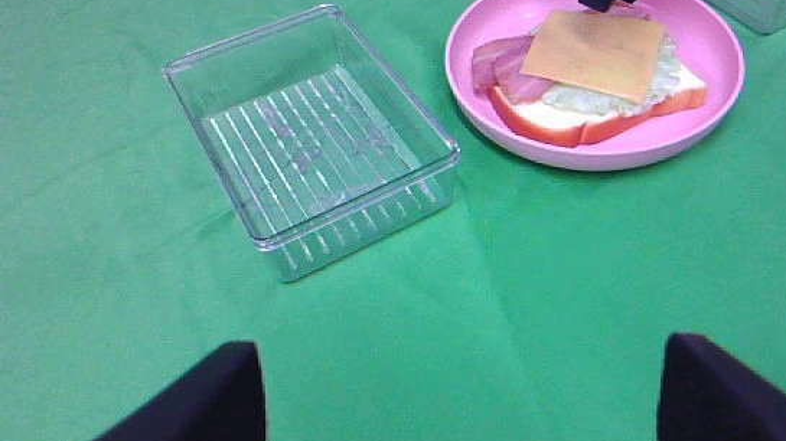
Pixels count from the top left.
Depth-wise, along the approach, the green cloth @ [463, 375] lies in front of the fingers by 0.23 m.
